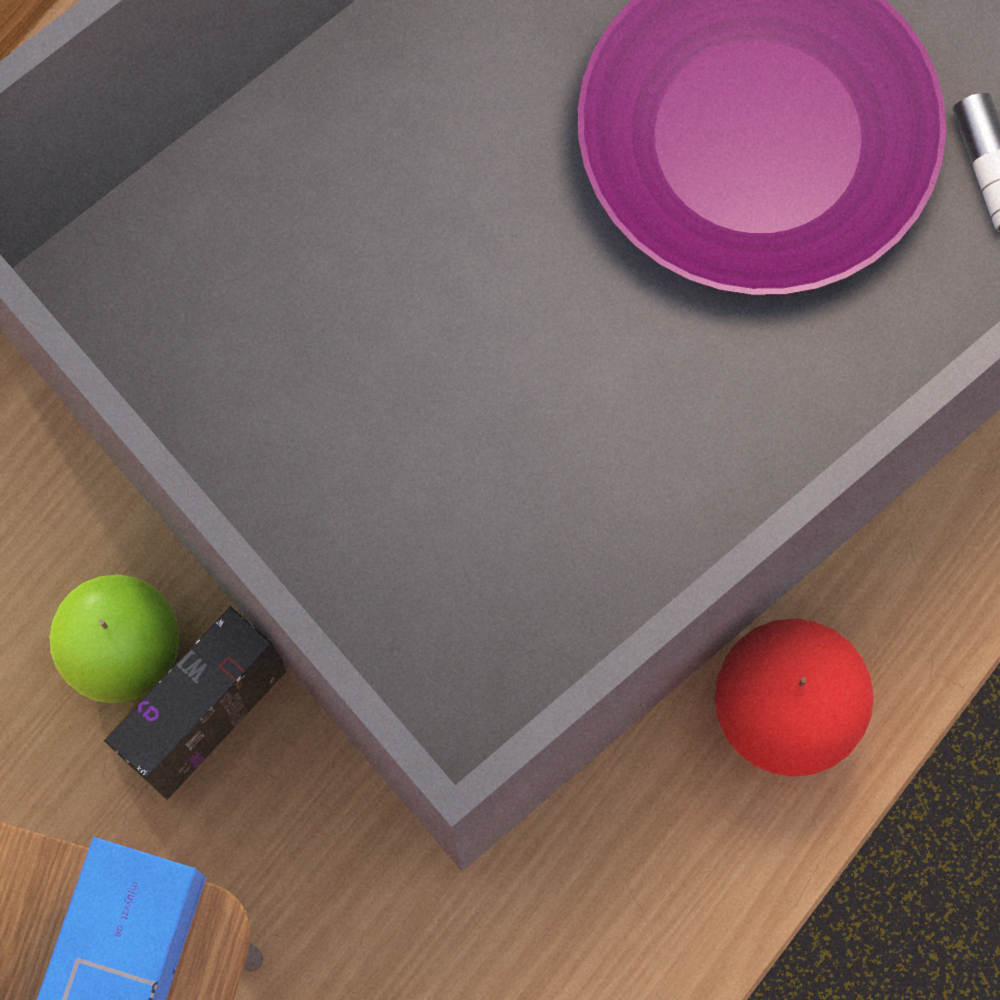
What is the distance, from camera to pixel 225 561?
107.4 cm

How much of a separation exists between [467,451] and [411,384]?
0.046m

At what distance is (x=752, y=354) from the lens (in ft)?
4.167

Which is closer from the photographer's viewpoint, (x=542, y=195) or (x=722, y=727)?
(x=722, y=727)

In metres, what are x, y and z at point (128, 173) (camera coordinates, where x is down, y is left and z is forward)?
(-0.170, 0.193, 1.295)

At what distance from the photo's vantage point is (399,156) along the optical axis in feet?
4.264

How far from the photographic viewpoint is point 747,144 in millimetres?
1295

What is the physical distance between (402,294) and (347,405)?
0.066 metres

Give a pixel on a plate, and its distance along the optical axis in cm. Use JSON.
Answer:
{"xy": [762, 136], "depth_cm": 129.6}

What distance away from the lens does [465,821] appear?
106.1 centimetres

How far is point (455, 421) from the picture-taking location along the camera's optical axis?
126.3 centimetres

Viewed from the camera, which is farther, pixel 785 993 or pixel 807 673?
pixel 785 993

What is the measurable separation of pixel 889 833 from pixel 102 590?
98.4 centimetres

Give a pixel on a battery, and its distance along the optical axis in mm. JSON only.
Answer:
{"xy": [982, 146], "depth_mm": 1277}

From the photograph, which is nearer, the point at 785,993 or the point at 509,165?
the point at 509,165

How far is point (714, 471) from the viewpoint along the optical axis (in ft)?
4.116

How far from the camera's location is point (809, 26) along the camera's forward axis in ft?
4.284

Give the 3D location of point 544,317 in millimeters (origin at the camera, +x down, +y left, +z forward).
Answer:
(-94, -23, 1276)

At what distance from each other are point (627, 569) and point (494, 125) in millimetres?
248
